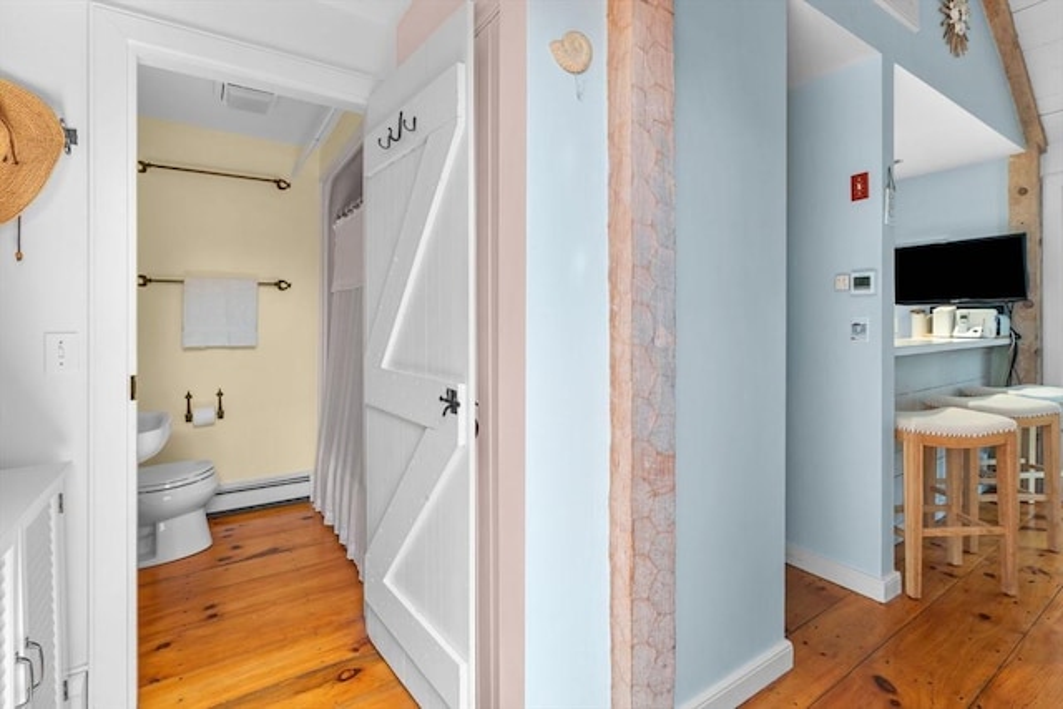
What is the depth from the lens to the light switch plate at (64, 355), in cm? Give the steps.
Opposite edges: (61, 332), (61, 373)
Physical span across the line of sight ≈ 11.1 cm
Span in pixels = 373 - 332 = 41 px
Focal length ≈ 570 px
Distance = focal length * physical span / span in pixels = 570 * 11.1 / 41 = 154.3 cm
